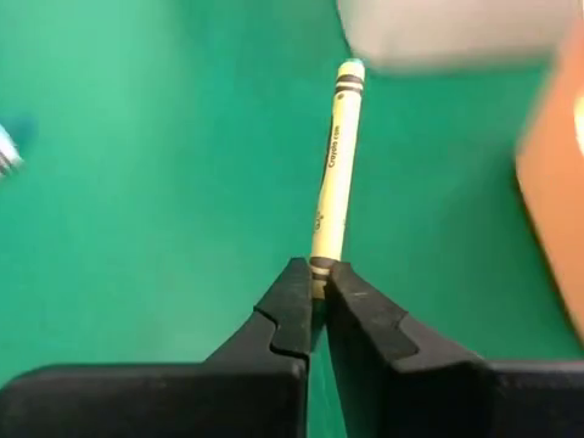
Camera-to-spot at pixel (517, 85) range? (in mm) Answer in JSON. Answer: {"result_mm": 222}
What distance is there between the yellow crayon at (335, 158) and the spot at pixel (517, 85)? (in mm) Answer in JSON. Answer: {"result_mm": 173}
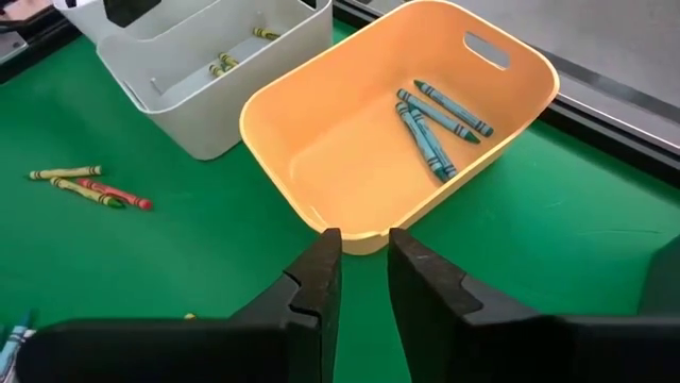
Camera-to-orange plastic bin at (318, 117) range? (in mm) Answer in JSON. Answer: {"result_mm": 305}
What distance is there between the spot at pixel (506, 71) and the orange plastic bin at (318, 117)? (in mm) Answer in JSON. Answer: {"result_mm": 156}
